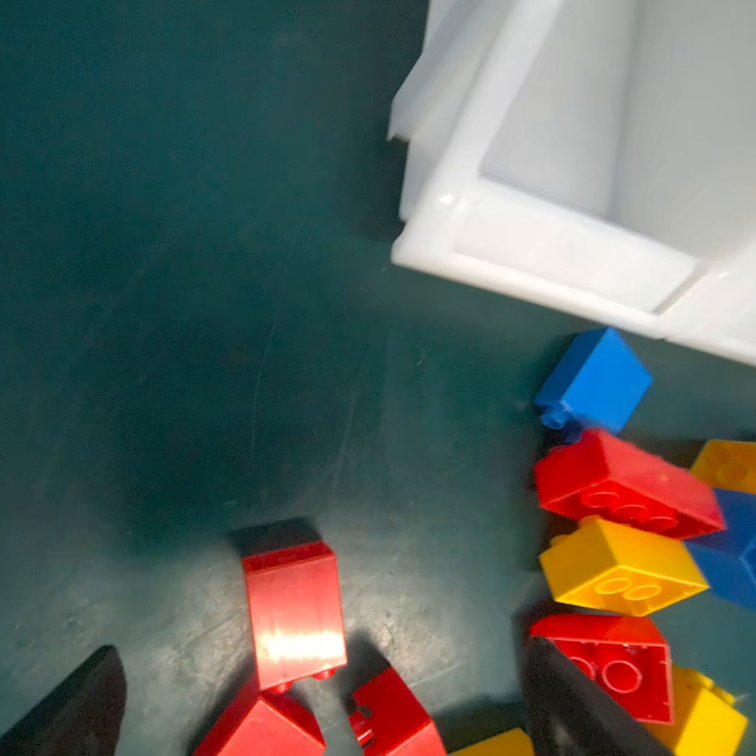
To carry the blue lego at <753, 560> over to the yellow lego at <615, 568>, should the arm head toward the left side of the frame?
yes
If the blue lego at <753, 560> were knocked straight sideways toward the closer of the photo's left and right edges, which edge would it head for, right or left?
right
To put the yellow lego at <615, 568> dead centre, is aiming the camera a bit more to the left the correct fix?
no
